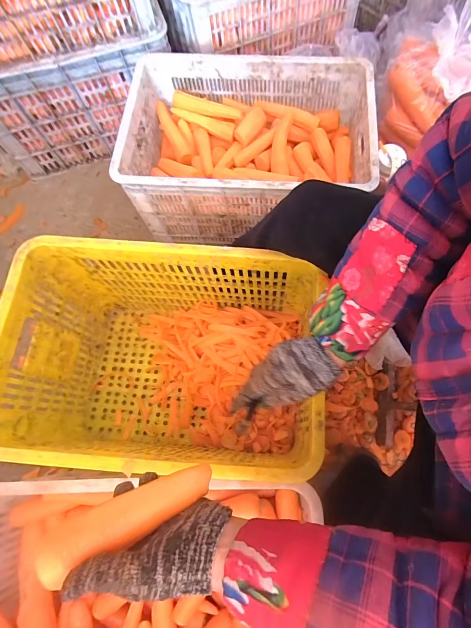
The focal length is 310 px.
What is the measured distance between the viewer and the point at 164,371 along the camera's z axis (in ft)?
2.530

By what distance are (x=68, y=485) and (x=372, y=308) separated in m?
0.469

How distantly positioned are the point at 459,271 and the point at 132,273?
566 mm

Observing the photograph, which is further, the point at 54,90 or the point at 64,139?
the point at 64,139

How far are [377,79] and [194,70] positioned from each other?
0.599 metres

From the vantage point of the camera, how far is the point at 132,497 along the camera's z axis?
27.1cm

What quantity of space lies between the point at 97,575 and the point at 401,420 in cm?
67.0

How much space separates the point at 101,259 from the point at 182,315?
0.231 m

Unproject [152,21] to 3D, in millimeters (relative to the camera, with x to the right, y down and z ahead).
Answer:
(-177, -652, 781)

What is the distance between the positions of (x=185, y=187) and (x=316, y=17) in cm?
70.6

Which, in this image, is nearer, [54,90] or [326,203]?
[326,203]

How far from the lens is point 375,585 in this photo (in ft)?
0.621

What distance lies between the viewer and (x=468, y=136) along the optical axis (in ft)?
0.738

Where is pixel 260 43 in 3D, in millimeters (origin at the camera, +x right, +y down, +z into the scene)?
(78, -732, 908)

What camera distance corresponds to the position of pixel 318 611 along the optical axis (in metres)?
0.189

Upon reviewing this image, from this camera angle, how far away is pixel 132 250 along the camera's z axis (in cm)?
56.0

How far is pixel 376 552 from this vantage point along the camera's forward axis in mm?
209

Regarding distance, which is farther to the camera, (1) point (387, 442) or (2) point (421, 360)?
(1) point (387, 442)

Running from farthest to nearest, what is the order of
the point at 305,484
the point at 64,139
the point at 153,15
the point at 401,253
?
the point at 64,139 > the point at 153,15 > the point at 305,484 > the point at 401,253

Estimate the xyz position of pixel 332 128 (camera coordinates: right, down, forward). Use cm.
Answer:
(25.4, -46.8, 81.0)

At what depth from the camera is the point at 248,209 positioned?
0.707 m

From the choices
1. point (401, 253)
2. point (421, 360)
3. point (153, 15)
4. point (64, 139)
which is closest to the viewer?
point (421, 360)

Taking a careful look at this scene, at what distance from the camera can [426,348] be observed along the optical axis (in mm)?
253
